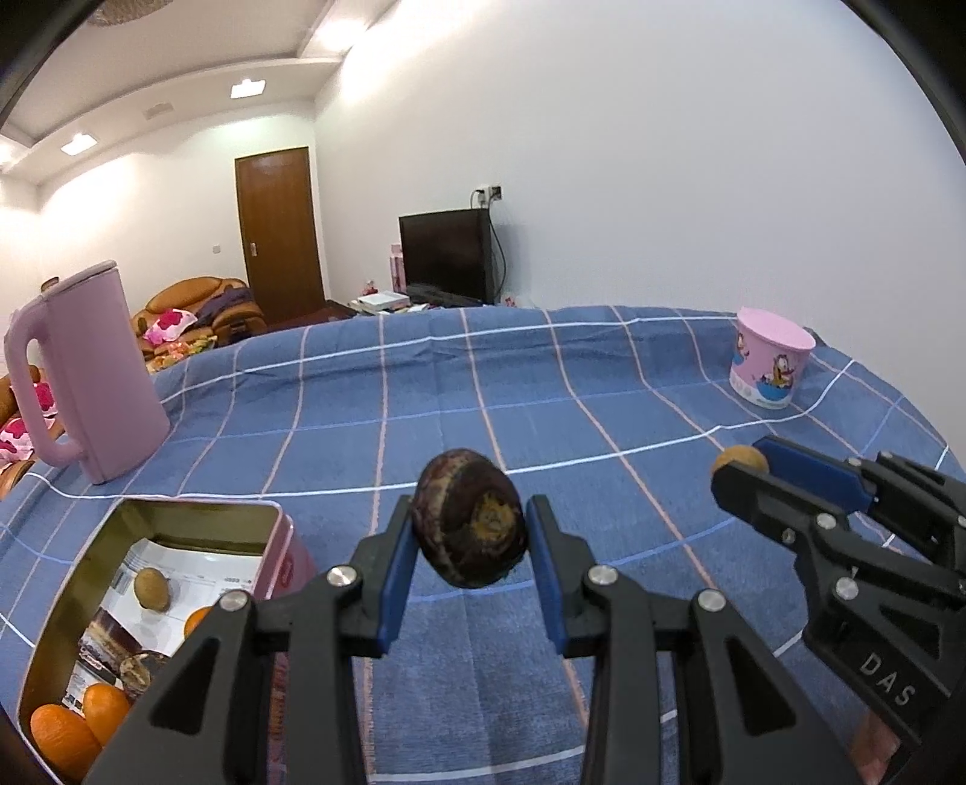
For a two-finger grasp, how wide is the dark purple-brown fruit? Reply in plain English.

My estimate is 3.4 centimetres.

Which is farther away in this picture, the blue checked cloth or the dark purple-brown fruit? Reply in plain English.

The blue checked cloth sits farther back.

